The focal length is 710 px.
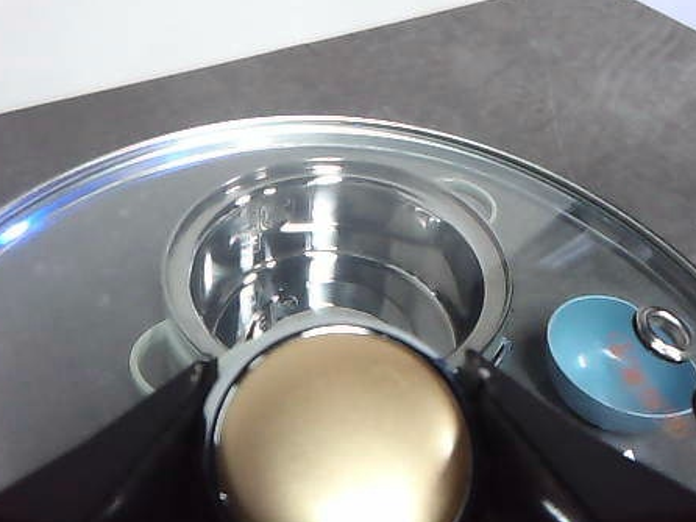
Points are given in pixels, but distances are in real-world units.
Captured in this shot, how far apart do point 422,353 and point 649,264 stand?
0.109 metres

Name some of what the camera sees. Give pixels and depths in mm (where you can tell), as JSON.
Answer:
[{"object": "knob", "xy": [344, 460], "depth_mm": 100}, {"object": "lid", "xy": [63, 327]}]

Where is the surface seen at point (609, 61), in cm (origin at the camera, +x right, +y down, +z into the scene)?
(35.7, -27.2, 96.6)

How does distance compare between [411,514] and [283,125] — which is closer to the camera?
[411,514]

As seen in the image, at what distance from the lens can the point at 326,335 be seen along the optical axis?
11.1cm

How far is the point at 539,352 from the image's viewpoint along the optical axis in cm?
58.6

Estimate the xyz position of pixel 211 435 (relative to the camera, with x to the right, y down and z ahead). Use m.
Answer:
(-0.020, 0.025, 0.103)

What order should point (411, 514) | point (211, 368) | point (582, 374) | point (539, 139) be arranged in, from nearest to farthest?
point (411, 514), point (211, 368), point (582, 374), point (539, 139)

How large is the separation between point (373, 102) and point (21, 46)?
1.356 ft

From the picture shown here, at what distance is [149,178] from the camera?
7.83 inches

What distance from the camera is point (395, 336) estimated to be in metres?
0.113

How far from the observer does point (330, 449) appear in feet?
0.331

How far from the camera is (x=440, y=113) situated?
0.860 m

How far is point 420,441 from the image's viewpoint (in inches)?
4.04

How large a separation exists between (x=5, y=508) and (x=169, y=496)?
0.026 m

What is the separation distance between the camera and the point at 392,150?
0.697 ft

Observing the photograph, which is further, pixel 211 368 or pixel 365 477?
pixel 211 368

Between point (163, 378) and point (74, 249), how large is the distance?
4.4 cm
